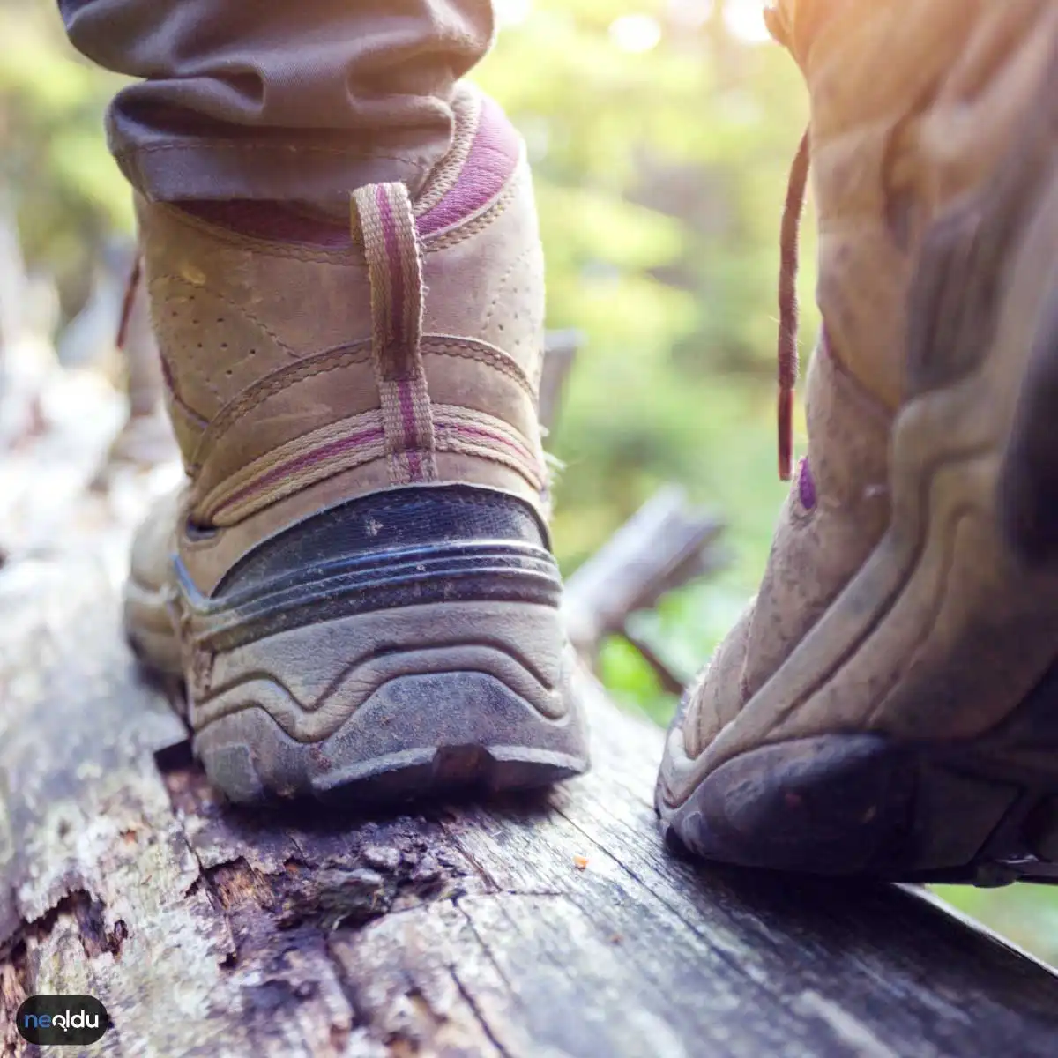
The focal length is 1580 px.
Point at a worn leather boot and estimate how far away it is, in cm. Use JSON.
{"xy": [358, 486], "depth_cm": 38.1}
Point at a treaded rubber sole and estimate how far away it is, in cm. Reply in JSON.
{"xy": [376, 654], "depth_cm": 37.0}
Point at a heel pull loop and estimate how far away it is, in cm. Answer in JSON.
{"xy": [398, 329], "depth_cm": 37.9}
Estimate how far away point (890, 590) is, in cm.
30.4
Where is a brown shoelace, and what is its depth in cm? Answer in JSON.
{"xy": [788, 308], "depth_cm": 35.4}
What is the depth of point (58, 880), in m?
0.38
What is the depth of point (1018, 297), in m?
0.28
